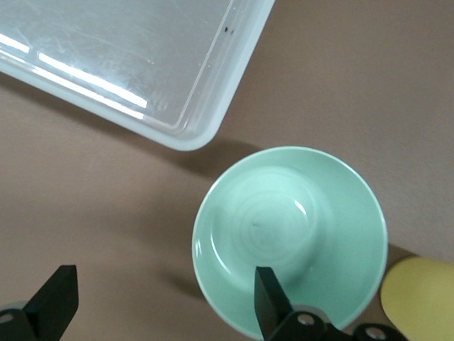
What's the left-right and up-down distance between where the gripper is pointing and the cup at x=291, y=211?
Right 8.8 centimeters, up 2.1 centimeters.

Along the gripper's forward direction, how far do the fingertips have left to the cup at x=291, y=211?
7.9 centimeters.

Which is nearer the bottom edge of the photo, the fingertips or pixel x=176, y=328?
Pixel x=176, y=328.

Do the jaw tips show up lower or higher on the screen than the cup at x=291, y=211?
Lower.

